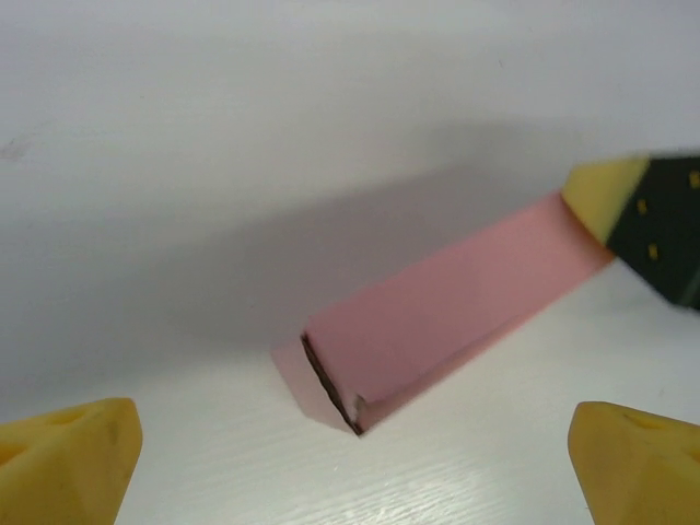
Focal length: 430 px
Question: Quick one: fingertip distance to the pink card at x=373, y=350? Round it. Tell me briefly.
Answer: About 5 cm from the pink card.

